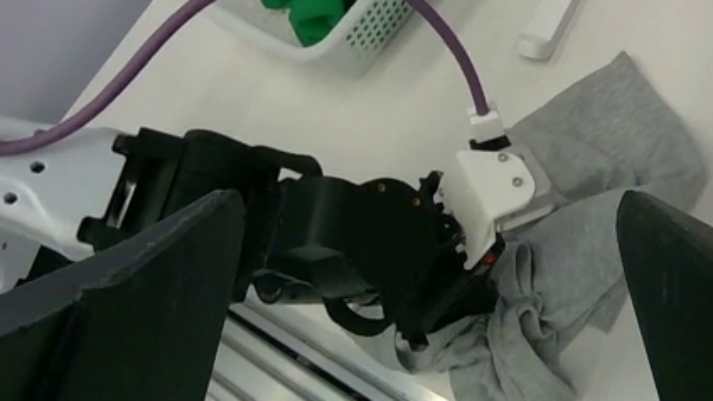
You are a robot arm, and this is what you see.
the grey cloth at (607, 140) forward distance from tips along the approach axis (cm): 27.0
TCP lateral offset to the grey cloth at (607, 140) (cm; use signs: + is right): +15.1
